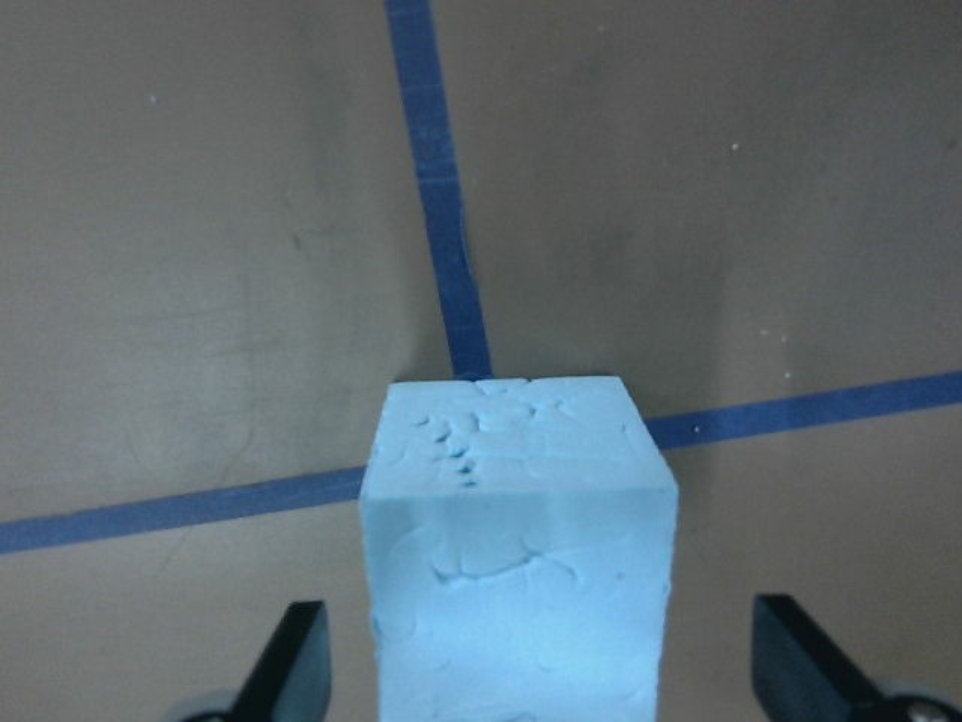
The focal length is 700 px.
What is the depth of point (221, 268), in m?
0.172
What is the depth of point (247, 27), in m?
0.155
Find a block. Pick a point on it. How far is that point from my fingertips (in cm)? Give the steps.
Where the fingertips would meet: pixel (535, 612), depth ≈ 16.0 cm
Block: pixel (519, 558), depth ≈ 13.4 cm
Forward = object depth - fingertip depth = 13.4 - 16.0 = -2.6 cm
Right of the fingertips ≈ -0.5 cm
Down from the fingertips ≈ -2.0 cm
Straight-line distance = sqrt(forward^2 + right^2 + down^2) = sqrt((-2.6)^2 + (-0.5)^2 + (-2.0)^2) = 3.3 cm
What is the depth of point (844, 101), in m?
0.164
